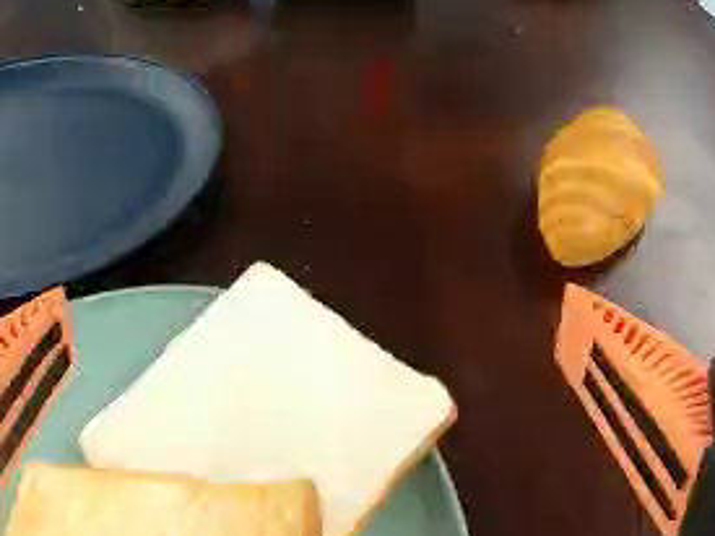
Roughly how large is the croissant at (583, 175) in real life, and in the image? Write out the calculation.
Actual span ≈ 7.6 cm
Edge pixels: (554, 134), (631, 242)
Span in pixels = √((631 - 554)² + (242 - 134)²) = 133 px
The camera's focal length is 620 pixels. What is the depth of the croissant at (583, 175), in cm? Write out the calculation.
Depth = focal length × actual span / span in pixels = 620 × 7.6 / 133 = 35.4 cm
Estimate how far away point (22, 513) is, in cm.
21.5
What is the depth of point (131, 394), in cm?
25.9
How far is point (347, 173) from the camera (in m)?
0.410
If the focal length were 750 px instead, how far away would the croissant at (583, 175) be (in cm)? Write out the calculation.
Depth = focal length × actual span / span in pixels = 750 × 7.6 / 133 = 42.9 cm
